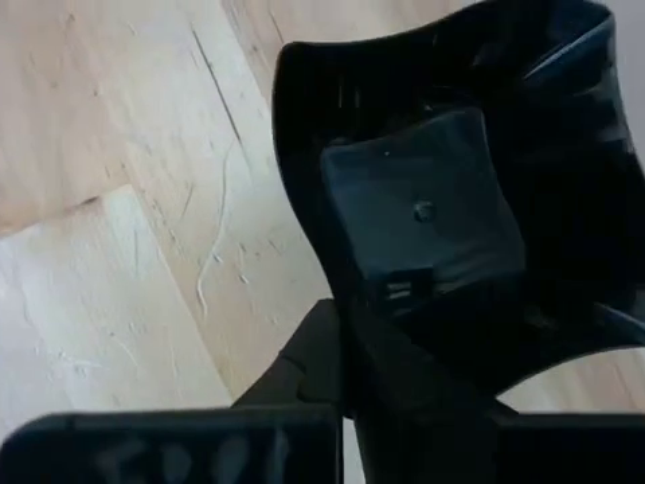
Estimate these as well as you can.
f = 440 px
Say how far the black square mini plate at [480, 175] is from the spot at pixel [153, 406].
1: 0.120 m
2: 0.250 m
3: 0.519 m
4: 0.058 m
1

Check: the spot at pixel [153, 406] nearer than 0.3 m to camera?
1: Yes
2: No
1

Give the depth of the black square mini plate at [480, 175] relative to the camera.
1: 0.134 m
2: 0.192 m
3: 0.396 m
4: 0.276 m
1

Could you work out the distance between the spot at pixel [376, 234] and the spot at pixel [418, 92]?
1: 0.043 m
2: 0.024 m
1

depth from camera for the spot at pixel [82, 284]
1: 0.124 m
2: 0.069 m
1

